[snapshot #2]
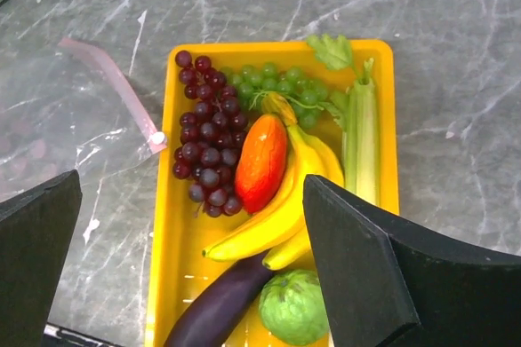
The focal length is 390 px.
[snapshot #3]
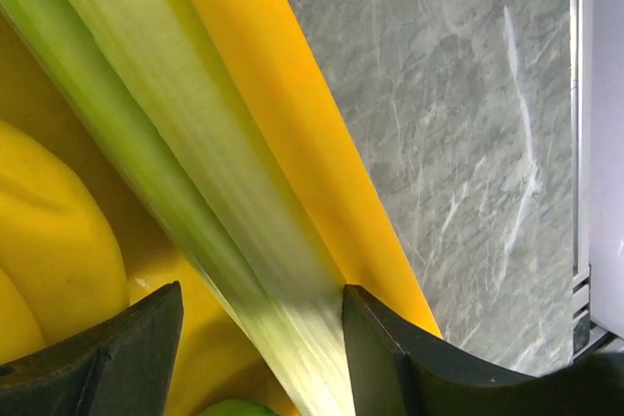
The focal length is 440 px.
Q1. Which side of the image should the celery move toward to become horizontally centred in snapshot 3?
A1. Right.

